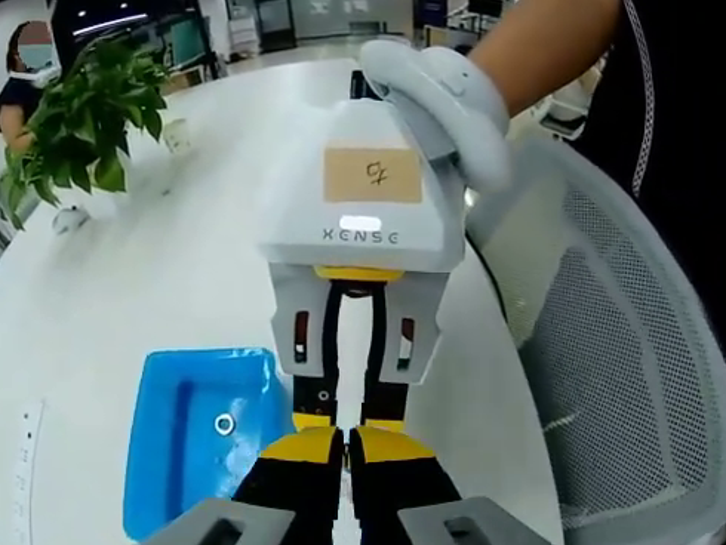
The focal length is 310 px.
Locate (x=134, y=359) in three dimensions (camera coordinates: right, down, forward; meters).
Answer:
(-0.254, 0.095, 0.272)

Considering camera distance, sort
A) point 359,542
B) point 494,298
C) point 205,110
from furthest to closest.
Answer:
1. point 205,110
2. point 494,298
3. point 359,542

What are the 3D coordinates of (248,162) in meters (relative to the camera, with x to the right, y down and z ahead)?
(-0.216, -0.214, 0.546)

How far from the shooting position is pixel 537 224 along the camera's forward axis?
32.4 centimetres

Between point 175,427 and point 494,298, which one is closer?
point 175,427

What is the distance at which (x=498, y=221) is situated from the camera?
368 mm

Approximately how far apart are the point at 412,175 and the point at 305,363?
0.11 m

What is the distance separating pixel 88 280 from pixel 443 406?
0.53 meters

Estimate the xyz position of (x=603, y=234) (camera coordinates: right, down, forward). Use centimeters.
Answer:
(23.8, -4.0, 24.1)

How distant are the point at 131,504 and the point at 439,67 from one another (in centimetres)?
30.7

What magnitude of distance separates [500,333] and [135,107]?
23.63 inches

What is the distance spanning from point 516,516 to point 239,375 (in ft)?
0.87

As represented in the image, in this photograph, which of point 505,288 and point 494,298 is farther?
point 505,288

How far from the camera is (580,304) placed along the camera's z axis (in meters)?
0.27

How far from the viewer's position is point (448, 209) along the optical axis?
0.09 m

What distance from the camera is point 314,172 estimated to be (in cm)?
8.1

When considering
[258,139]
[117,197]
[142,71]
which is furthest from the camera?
[258,139]

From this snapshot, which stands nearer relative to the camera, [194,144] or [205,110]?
[194,144]

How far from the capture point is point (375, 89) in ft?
0.32

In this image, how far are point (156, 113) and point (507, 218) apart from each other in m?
0.61

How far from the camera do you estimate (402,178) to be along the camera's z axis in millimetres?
81

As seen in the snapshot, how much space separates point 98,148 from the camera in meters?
0.34

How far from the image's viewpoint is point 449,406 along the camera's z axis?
0.798ft
